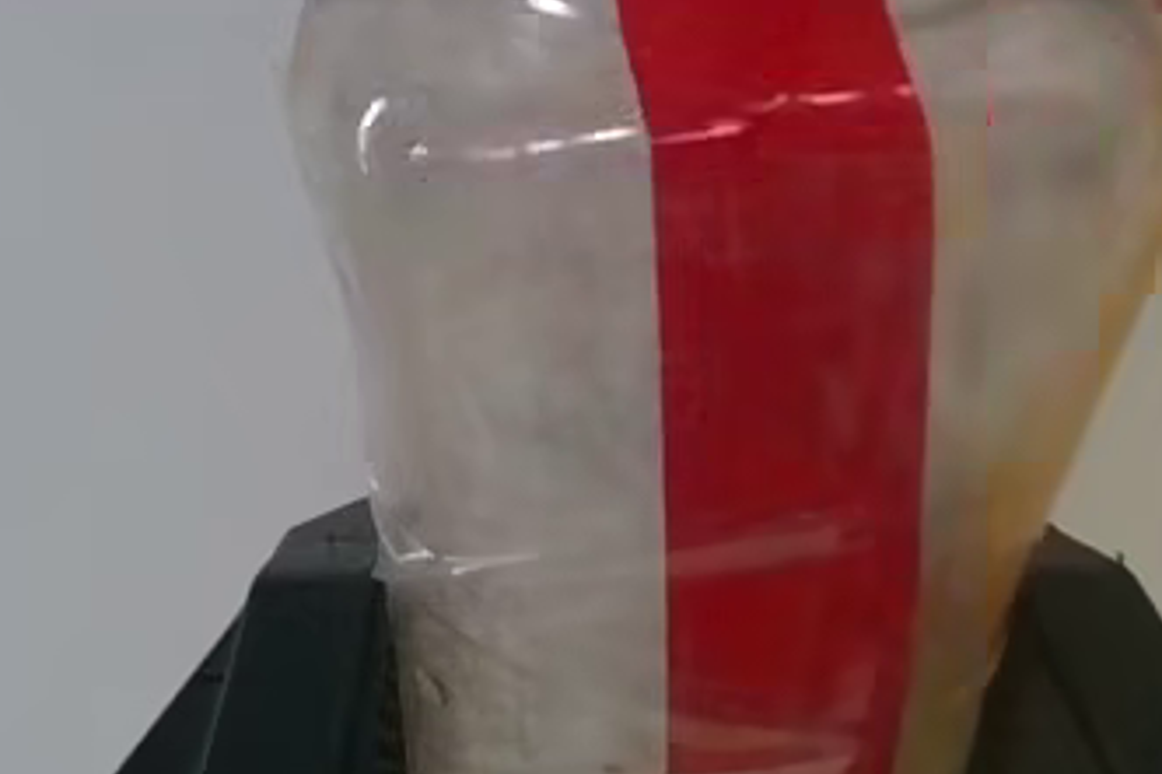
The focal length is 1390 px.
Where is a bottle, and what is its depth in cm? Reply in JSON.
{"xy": [743, 141], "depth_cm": 6.1}
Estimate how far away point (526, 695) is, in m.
0.076
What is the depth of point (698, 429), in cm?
6.6
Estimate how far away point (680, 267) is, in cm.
6.3
